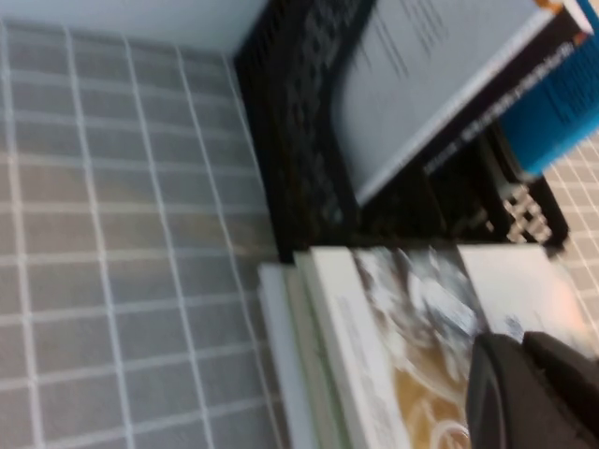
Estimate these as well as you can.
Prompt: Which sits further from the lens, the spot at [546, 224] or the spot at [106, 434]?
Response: The spot at [546, 224]

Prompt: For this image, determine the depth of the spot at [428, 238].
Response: 44.9 centimeters

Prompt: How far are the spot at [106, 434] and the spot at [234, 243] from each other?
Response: 17.2 centimeters

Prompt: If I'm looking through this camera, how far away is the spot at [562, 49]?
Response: 32.2 centimeters

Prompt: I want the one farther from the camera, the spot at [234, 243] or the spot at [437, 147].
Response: The spot at [234, 243]

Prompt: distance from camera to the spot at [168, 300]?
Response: 39.8 centimeters

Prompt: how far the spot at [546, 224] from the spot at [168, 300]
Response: 34.0 centimeters

